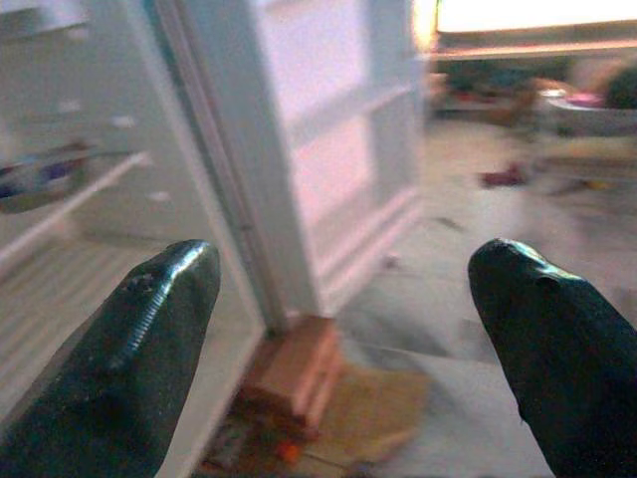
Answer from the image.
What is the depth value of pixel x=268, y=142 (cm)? Around 57.1 centimeters
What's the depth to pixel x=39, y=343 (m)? Around 0.503 meters
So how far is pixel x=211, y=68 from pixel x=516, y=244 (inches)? Around 20.2 inches
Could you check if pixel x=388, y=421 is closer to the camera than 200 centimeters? Yes
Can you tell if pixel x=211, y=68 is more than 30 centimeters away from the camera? Yes
